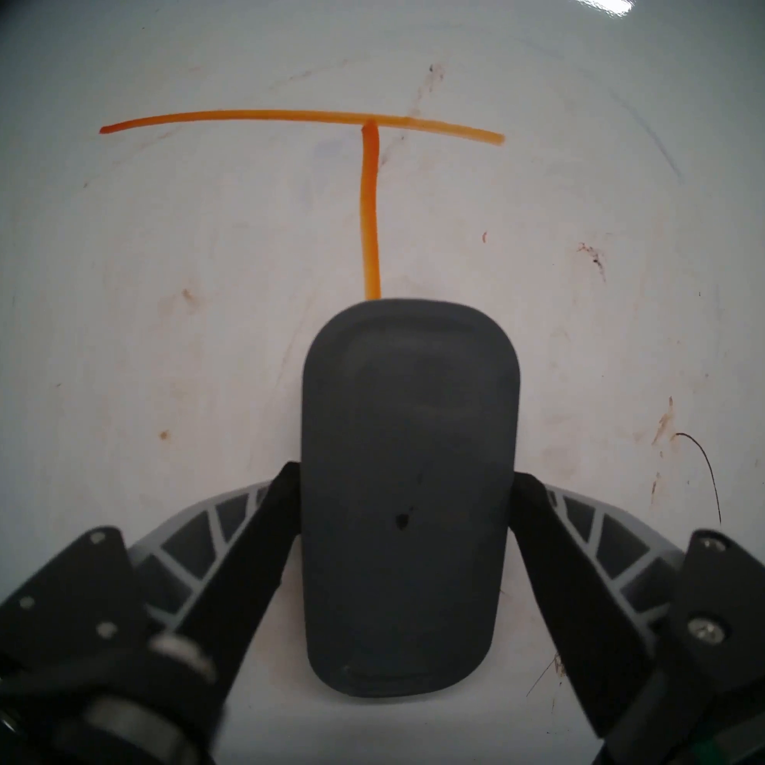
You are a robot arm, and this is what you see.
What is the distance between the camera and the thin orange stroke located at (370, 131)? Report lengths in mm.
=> 106 millimetres
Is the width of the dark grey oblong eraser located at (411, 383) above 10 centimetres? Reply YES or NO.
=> NO
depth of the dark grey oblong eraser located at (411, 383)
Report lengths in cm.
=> 9 centimetres
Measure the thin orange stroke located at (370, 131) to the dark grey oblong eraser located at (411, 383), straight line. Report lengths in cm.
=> 8 centimetres
